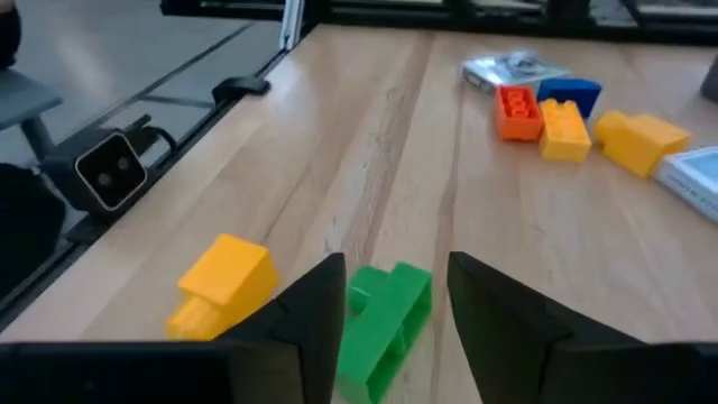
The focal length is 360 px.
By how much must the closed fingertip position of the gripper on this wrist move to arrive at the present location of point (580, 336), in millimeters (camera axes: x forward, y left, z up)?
(-51, -25, -3)

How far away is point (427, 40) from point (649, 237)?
0.378 m

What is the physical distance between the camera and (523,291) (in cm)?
7.7

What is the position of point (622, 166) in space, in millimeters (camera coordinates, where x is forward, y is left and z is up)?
(289, -210, 30)

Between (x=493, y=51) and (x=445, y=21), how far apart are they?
0.094 meters

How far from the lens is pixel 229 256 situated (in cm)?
19.2

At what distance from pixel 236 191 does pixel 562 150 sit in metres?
0.260

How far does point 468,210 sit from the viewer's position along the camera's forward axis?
0.844 feet

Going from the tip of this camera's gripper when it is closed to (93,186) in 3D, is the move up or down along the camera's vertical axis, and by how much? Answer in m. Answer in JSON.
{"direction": "up", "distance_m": 0.030}

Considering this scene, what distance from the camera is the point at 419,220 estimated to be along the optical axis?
25.2cm

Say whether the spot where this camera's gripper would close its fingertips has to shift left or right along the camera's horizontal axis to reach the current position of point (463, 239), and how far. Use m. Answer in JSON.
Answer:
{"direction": "right", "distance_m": 0.057}

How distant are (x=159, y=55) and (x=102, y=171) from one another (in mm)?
2751

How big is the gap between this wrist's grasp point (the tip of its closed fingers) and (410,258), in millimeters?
121

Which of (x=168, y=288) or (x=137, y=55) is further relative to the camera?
(x=137, y=55)

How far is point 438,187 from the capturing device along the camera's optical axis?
0.907 ft

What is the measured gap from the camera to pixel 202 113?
14.73 inches

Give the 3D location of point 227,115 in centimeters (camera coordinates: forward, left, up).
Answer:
(36.3, 13.4, 8.9)

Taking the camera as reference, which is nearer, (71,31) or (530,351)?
(530,351)

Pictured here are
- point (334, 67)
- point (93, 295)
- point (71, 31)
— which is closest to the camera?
point (93, 295)

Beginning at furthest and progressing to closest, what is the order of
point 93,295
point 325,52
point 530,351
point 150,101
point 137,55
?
point 137,55
point 150,101
point 325,52
point 93,295
point 530,351

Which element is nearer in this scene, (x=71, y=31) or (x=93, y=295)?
(x=93, y=295)

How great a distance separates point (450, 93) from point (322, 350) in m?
0.363

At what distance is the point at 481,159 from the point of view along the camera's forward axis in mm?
300

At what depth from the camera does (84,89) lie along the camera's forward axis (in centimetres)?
212.5

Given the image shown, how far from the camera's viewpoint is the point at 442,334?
190 millimetres

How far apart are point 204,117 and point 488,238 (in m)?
0.293

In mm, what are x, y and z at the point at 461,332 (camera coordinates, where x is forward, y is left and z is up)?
(94, -26, -33)
